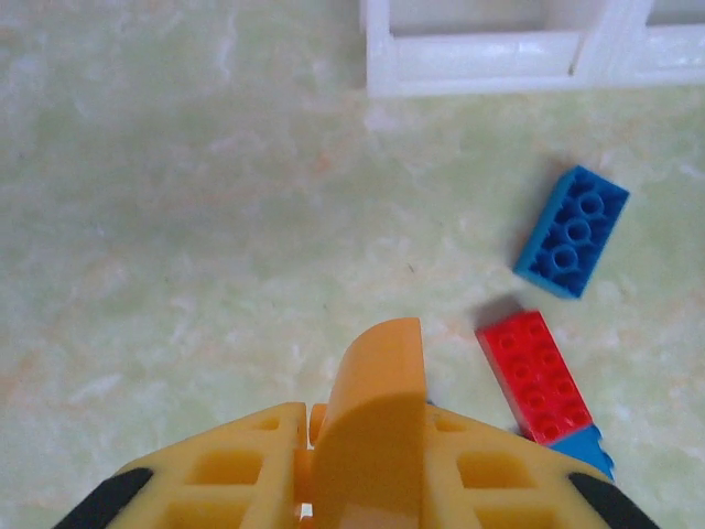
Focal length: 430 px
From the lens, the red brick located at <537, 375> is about 22 centimeters away.
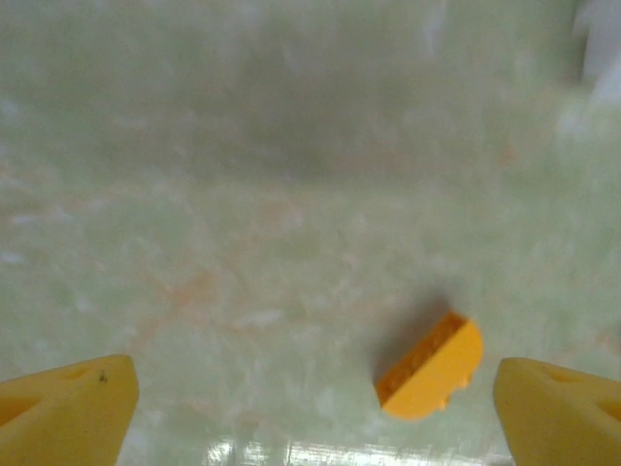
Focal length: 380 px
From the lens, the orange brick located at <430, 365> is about 19 centimeters away.
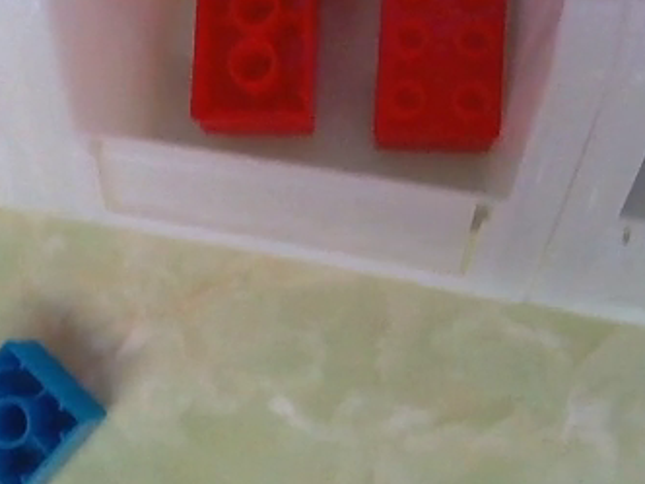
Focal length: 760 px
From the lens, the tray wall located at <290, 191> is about 18 centimeters away.
